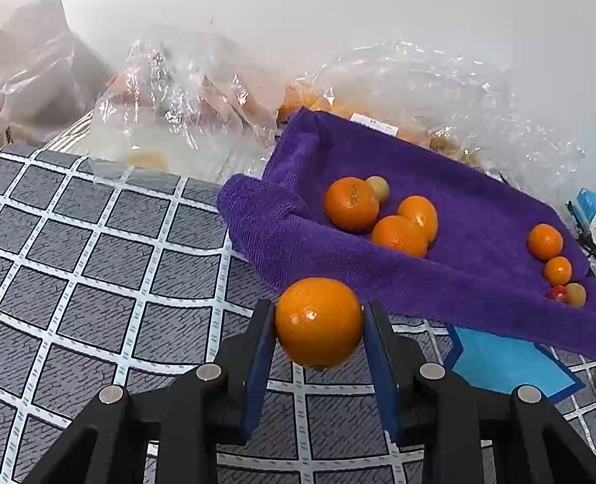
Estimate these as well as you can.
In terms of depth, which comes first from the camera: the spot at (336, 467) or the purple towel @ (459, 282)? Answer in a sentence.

Comparing how far the spot at (336, 467) and the purple towel @ (459, 282) are from the camera, the nearer is the spot at (336, 467).

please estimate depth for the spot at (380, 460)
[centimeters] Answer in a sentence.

From the lens, the spot at (380, 460) is about 12.3 cm away.

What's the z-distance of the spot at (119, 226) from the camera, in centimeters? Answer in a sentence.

The spot at (119, 226) has a depth from the camera of 18.4 cm.

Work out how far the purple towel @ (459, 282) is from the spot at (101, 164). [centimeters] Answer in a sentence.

The estimated distance from the spot at (101, 164) to the purple towel @ (459, 282) is 25.5 cm.

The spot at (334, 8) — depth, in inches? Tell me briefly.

The spot at (334, 8) is at a depth of 14.2 in.

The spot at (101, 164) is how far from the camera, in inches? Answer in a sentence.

Relative to the camera, the spot at (101, 164) sits at a depth of 8.1 in.

